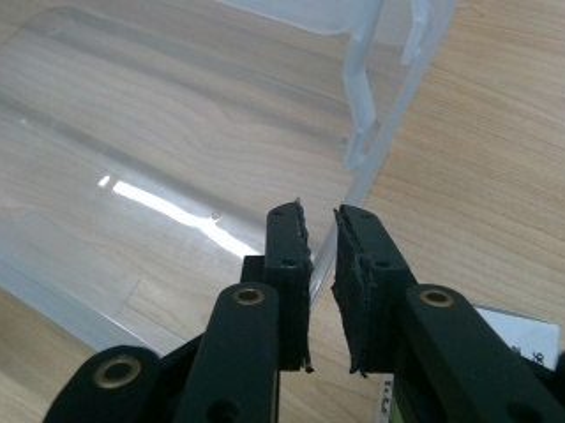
Who's closer to the camera, pixel x=90, y=237 or pixel x=119, y=73? Tell me briefly.
That's pixel x=90, y=237.
Who's closer to the camera, pixel x=64, y=281 or pixel x=276, y=252? Tell me briefly.
That's pixel x=276, y=252.
Who's closer to the camera, pixel x=438, y=332 or pixel x=288, y=228? Tell me briefly.
That's pixel x=438, y=332.
How far is pixel x=436, y=296 from me, looking through this camera? (in cm) Tell me briefly.
7 cm.
